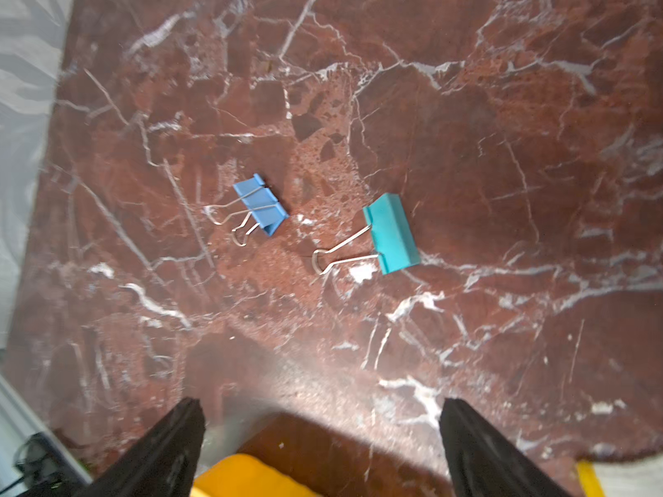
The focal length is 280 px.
**Question:** Which has the lower depth value, the point at (249, 247) or the point at (103, 191)?
**Answer:** The point at (249, 247)

**Question:** Which has the lower depth value, the point at (454, 310) or the point at (56, 64)?
**Answer:** The point at (454, 310)

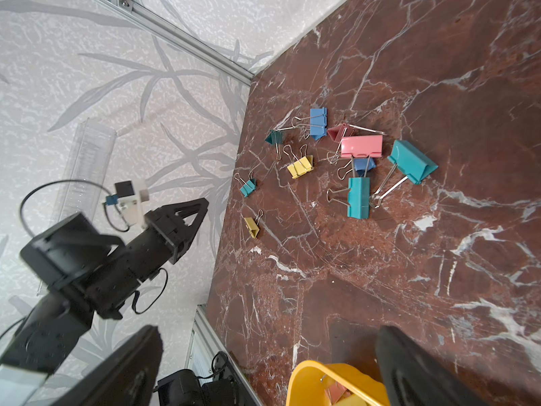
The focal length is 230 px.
**Question:** Which has the lower depth value, the point at (81, 339) or the point at (409, 245)?
**Answer:** The point at (409, 245)

**Question:** Which has the lower depth value, the point at (459, 185) or the point at (224, 300)?
**Answer:** The point at (459, 185)

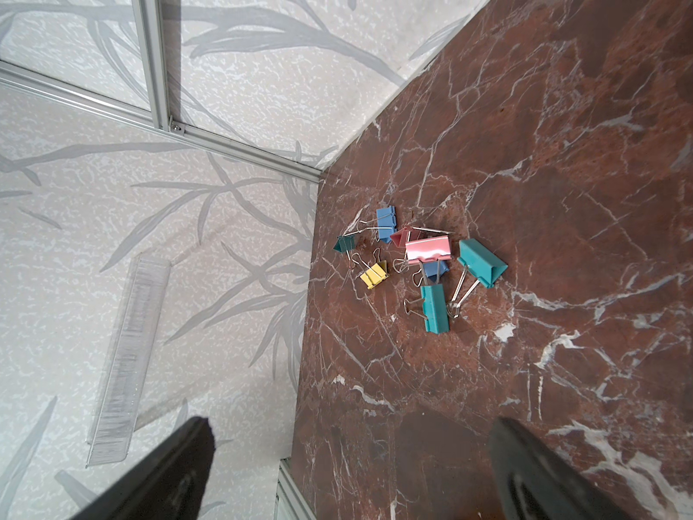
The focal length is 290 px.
**Question:** Which has the lower depth value, the point at (366, 250) or the point at (595, 395)?
**Answer:** The point at (595, 395)

**Question:** Which has the lower depth value, the point at (459, 476) or the point at (263, 352)?
**Answer:** The point at (459, 476)

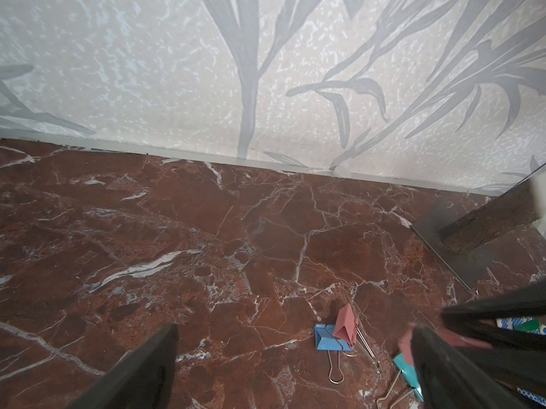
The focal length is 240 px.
**Question:** Which has the lower depth value, the point at (416, 216) or the point at (111, 302)?
**Answer:** The point at (111, 302)

**Question:** Which has the lower depth value, the point at (29, 74) or the point at (424, 178)?
**Answer:** The point at (29, 74)

